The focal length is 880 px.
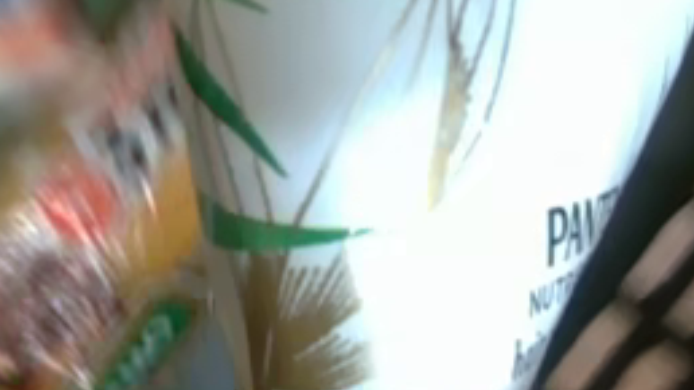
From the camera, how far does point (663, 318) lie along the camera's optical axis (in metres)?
0.226

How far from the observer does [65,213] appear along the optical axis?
196mm

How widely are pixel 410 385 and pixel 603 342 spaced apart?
0.185m

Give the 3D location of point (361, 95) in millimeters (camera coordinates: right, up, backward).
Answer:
(1, 7, -60)

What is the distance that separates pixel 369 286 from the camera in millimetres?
65

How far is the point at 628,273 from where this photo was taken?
0.247 meters

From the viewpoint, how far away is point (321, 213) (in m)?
0.063

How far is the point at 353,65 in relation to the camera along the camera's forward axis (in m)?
0.060

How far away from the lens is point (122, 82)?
18.5 centimetres

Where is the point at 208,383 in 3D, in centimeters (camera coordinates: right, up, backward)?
(-3.9, -5.3, -25.6)

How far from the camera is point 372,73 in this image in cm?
6.0

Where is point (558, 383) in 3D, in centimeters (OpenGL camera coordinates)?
(5.8, -5.1, -24.5)

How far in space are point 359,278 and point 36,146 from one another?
0.473 ft

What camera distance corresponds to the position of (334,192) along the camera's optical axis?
62 mm

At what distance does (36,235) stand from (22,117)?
2.8cm
